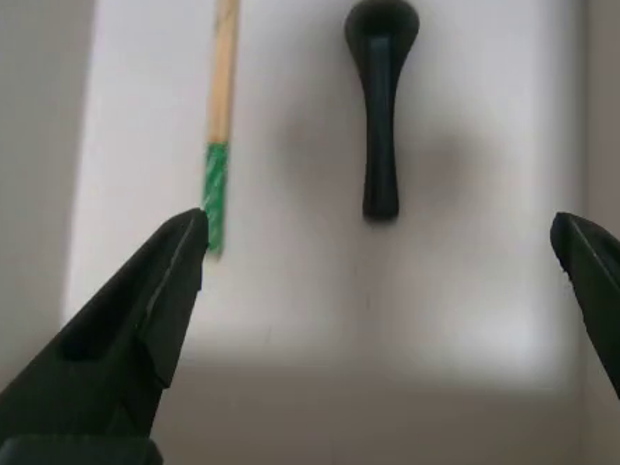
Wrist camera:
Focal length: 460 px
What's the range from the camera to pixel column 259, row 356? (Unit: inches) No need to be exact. That's 12 inches.
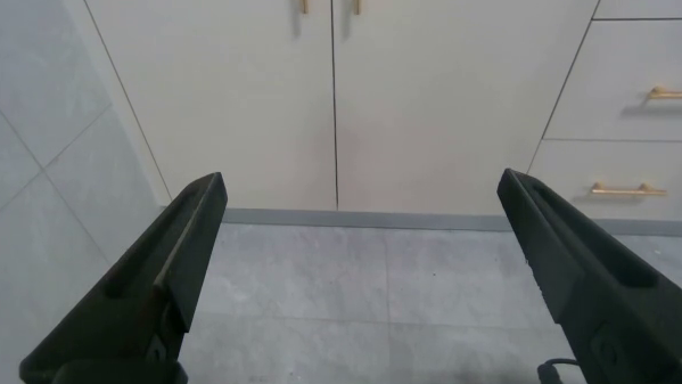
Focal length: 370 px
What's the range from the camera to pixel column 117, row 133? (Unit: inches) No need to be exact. That's 30 inches.
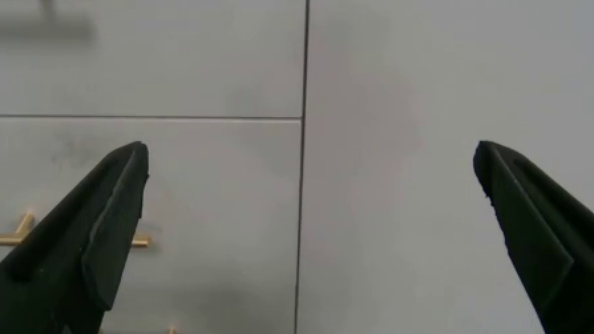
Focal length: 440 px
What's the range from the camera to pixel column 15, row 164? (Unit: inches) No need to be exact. That's 14 inches.
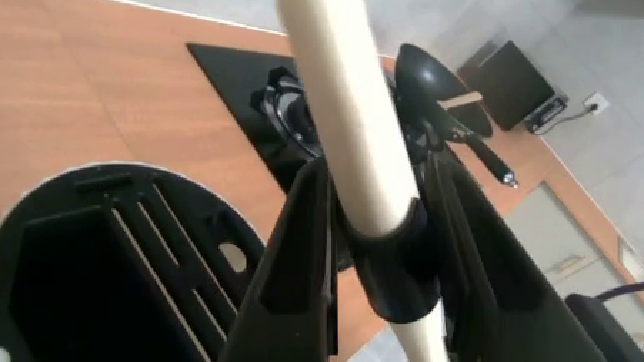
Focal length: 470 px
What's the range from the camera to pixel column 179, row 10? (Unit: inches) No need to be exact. That's 30 inches.
